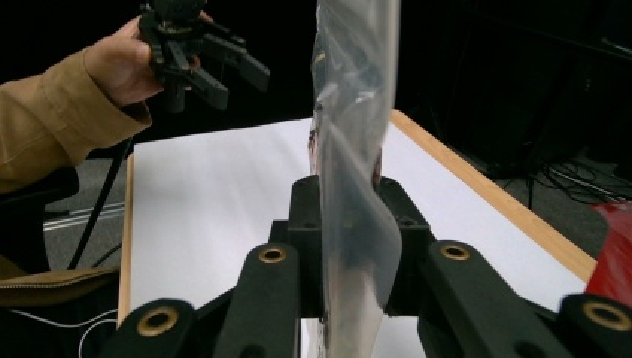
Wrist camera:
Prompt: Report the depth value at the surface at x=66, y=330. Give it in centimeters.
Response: 39 centimeters from the camera.

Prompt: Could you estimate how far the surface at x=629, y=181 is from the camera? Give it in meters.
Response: It's roughly 1.69 meters from the lens.

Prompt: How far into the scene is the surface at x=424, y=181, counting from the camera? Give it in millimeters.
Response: Close to 539 millimeters.

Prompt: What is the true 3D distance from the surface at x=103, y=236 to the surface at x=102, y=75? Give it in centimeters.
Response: My estimate is 116 centimeters.

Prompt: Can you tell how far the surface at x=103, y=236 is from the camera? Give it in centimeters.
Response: It's roughly 128 centimeters from the lens.

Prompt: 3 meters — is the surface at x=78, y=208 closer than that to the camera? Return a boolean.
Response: true

